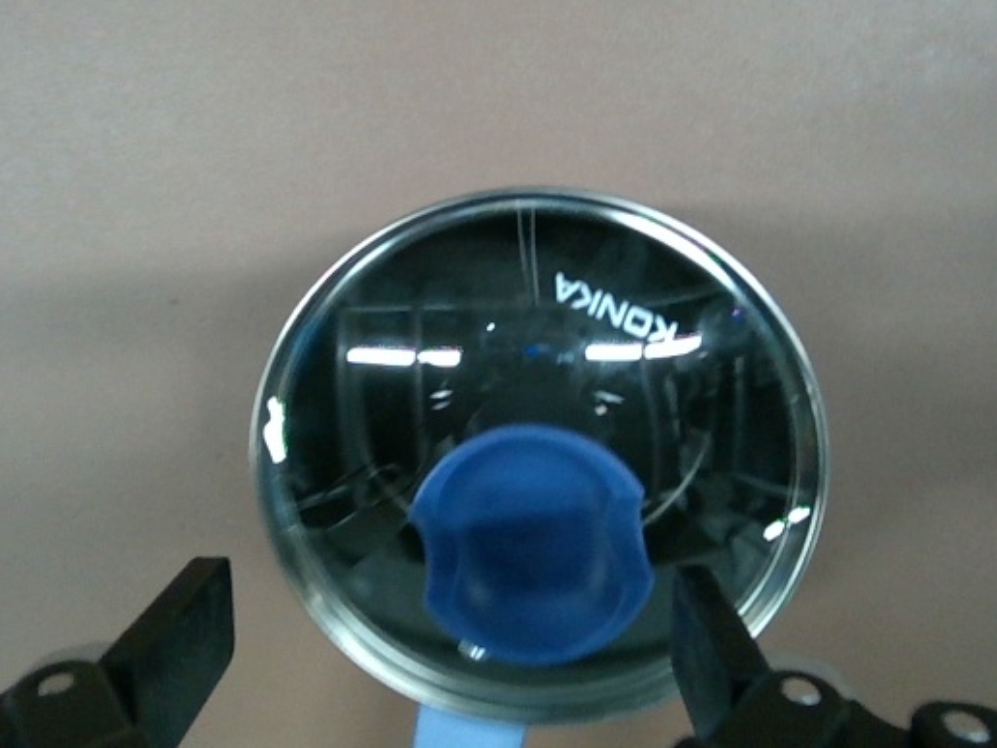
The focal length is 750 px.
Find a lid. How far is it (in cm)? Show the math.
Pixel: (574, 323)
Edge pixels: (256, 468), (823, 443)
Apparent size = √((823 - 256)² + (468 - 443)²) = 568 px
Physical size ≈ 17.2 cm
Distance from the camera = focal length · physical size / apparent size = 750 · 17.2 / 568 = 22.7 cm
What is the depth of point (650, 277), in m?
0.209
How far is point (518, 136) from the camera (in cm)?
28.6
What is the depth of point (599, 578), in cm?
18.4
